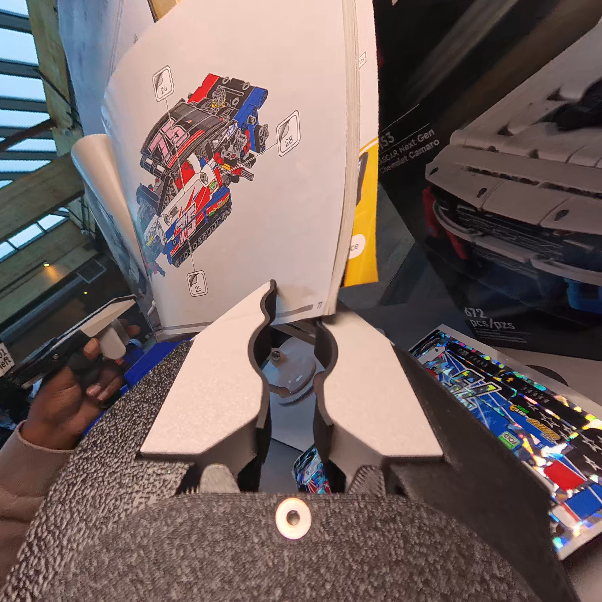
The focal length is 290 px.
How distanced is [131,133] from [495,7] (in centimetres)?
22.8

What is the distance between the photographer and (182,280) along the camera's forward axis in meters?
0.202

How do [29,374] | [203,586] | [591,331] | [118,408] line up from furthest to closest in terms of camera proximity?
[29,374] → [591,331] → [118,408] → [203,586]

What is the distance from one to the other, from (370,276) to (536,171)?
9.7 centimetres

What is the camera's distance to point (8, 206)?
14.559ft

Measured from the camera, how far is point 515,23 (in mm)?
109

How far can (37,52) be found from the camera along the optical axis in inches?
153.50

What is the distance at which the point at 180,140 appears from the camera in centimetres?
18.4

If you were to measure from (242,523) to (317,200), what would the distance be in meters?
0.112

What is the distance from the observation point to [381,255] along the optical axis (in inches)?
88.37

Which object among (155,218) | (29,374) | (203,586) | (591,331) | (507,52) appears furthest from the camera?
(29,374)

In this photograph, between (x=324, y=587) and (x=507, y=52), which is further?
(x=507, y=52)

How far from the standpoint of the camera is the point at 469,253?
192 millimetres

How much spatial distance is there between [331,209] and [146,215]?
169 mm

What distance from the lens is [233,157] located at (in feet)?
0.520

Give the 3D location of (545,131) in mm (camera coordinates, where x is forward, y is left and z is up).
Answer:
(124, -98, 68)

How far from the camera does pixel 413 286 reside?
168.4cm

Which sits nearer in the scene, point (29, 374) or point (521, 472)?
point (521, 472)

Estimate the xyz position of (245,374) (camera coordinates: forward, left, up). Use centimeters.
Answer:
(8.1, 1.6, -2.1)

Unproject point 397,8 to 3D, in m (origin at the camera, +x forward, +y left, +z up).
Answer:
(0.130, -0.040, 0.122)

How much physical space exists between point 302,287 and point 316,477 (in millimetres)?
196

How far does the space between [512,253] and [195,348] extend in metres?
0.178

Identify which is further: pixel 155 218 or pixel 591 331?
pixel 155 218
